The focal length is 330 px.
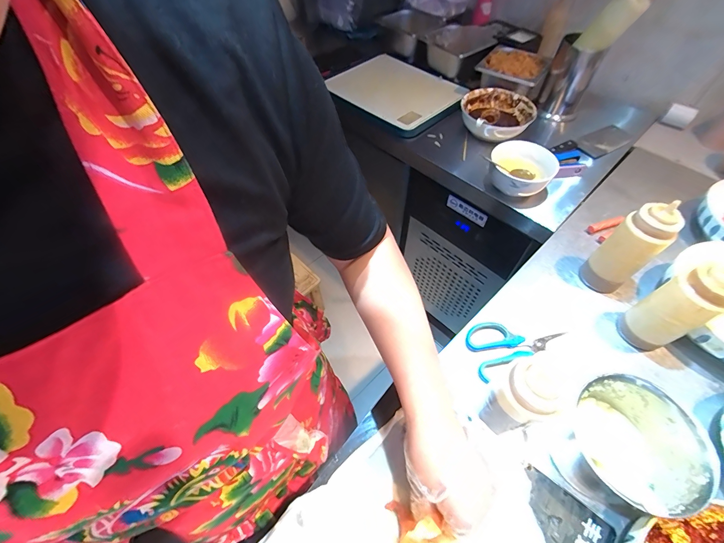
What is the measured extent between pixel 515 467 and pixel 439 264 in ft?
2.190

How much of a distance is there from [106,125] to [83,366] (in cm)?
10.9

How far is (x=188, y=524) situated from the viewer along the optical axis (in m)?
0.312

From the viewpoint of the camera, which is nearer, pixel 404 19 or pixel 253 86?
pixel 253 86

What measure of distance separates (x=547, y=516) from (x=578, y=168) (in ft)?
2.202

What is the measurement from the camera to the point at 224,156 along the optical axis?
0.179 m

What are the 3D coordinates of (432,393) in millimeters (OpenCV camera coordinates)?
(68, 117, 318)

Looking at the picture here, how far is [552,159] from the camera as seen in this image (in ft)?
2.284

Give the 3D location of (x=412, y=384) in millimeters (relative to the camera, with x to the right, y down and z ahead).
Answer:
(48, 109, 322)

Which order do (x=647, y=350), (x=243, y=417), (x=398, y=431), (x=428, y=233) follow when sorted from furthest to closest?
(x=428, y=233) → (x=647, y=350) → (x=398, y=431) → (x=243, y=417)

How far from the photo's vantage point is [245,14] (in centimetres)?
16.9

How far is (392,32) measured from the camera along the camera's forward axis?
3.383ft

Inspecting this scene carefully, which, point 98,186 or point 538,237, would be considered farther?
point 538,237

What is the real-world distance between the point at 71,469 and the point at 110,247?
11.1cm

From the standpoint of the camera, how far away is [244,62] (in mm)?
171

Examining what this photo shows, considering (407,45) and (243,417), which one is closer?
(243,417)

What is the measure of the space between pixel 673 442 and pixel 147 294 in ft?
1.931

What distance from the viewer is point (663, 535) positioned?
0.360m

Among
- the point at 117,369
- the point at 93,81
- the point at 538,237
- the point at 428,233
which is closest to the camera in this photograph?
the point at 93,81

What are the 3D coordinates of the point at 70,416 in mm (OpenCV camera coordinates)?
(-135, 67, 154)

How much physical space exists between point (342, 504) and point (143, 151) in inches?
16.23

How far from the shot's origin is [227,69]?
168mm

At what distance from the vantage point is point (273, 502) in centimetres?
44.1
